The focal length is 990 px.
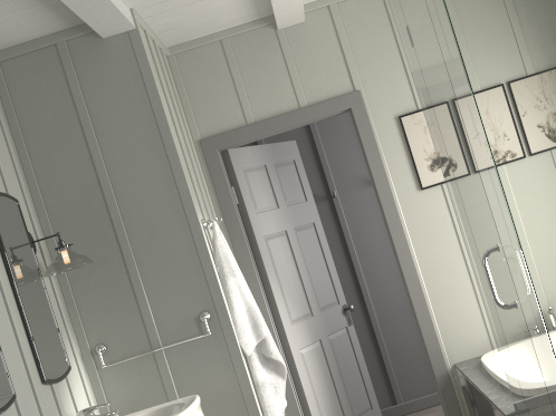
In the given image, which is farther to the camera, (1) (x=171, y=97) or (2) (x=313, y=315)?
(2) (x=313, y=315)

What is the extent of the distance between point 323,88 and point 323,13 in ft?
1.46

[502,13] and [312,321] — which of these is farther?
[312,321]

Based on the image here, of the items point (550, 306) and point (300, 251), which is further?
point (300, 251)

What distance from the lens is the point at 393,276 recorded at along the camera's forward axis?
718 cm

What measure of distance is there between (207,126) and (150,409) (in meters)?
1.97

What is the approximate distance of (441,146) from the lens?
13.1 feet

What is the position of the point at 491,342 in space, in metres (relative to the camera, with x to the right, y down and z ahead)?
(1.28, 0.81, 5.83)

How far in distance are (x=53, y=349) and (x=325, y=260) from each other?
2.53 metres

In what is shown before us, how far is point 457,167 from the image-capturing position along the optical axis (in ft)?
12.3

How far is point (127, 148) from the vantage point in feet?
16.2

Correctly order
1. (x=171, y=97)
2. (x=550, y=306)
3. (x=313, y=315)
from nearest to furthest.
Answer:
(x=550, y=306) < (x=171, y=97) < (x=313, y=315)

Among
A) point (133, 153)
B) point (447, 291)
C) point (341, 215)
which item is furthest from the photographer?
point (341, 215)

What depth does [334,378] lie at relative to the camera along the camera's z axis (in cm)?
623

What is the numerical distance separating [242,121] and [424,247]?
1.32 metres

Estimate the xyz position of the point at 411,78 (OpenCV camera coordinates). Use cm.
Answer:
(80, -77, 589)

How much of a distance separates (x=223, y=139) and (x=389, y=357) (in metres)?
2.25

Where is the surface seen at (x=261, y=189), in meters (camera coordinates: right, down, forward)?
(-0.10, -0.12, 6.17)

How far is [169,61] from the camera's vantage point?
5.97m

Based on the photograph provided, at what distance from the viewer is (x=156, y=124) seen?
16.2 feet

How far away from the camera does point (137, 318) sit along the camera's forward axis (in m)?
4.91

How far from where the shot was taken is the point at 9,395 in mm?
3721

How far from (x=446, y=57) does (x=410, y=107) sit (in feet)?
8.63
